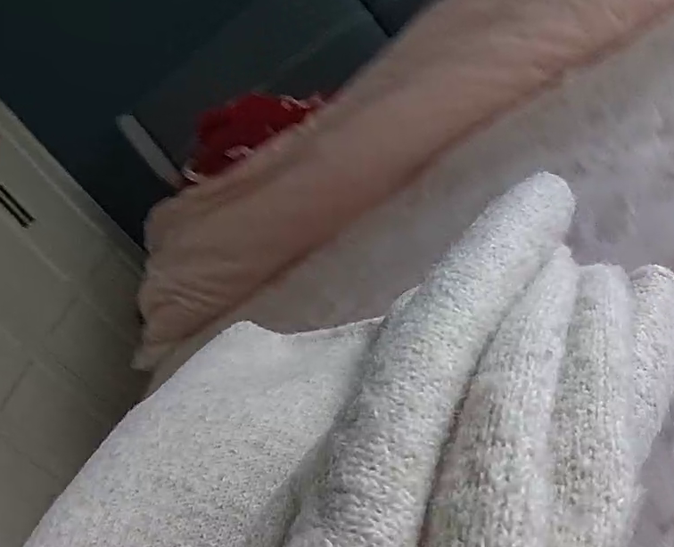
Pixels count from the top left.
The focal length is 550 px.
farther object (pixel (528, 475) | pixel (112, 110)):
pixel (112, 110)
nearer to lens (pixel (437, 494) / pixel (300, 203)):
pixel (437, 494)
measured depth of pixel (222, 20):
185 cm
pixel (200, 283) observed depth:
117 cm
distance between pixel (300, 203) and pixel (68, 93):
153 cm
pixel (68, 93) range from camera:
201 cm
